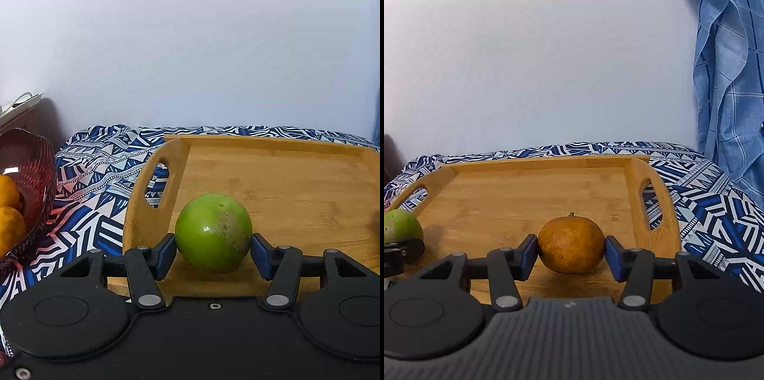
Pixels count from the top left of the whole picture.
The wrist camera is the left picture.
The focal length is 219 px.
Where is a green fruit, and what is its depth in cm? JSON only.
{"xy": [212, 232], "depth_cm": 12.6}
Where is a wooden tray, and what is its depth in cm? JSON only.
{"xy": [289, 186], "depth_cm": 25.5}
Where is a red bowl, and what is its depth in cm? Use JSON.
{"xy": [38, 163], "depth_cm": 22.3}
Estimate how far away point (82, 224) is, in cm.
21.5
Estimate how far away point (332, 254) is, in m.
0.089
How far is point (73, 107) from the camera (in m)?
0.450
